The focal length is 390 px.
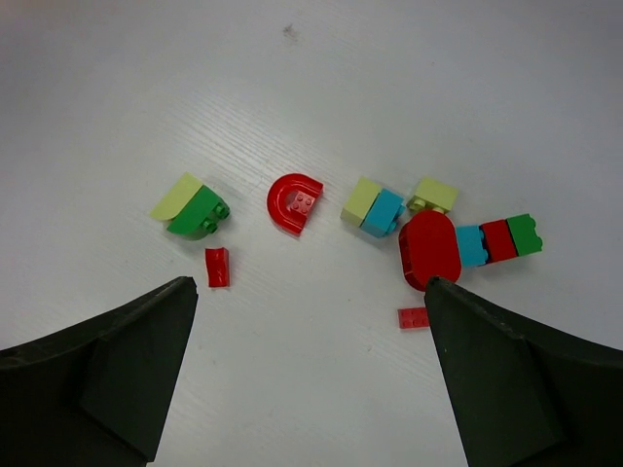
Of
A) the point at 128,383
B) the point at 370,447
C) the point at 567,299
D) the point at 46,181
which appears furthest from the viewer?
the point at 46,181

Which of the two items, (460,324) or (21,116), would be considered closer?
(460,324)

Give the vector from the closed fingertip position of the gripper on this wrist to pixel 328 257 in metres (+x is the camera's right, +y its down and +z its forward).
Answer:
(0.017, 0.001, 0.179)

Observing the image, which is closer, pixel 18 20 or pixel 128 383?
pixel 128 383

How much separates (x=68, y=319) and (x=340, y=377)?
23.3cm

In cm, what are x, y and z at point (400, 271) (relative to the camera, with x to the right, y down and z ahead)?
(7.8, 3.4, 32.5)

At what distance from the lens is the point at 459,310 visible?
0.11 metres

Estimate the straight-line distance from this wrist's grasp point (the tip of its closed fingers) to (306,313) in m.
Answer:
0.18

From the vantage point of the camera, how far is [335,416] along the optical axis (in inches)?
11.93

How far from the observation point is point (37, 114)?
1.176 feet

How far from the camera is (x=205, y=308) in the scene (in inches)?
12.64

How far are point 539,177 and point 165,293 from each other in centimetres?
33.9

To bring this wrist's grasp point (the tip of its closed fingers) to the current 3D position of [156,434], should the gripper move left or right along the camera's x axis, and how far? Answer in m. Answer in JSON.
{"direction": "left", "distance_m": 0.046}

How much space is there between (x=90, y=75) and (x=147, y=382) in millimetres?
362

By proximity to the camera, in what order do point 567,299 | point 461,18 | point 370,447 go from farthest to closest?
point 461,18
point 567,299
point 370,447

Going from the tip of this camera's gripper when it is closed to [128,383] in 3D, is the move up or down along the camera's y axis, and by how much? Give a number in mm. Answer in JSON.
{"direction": "down", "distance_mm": 18}

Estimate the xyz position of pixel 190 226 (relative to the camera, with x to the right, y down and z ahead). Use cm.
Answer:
(-9.3, -0.5, 30.4)

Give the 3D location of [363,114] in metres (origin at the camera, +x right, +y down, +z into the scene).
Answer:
(0.051, -0.109, 0.354)

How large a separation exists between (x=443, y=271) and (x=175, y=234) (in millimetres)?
223

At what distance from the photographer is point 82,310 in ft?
1.06

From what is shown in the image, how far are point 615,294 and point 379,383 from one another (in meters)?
0.21

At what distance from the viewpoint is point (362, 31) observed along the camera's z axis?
371 mm

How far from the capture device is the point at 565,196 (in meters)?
0.34

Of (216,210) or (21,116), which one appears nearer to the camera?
(216,210)

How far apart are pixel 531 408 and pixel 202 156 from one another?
0.32 metres

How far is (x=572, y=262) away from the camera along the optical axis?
12.78 inches

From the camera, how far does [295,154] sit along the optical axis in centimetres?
34.7
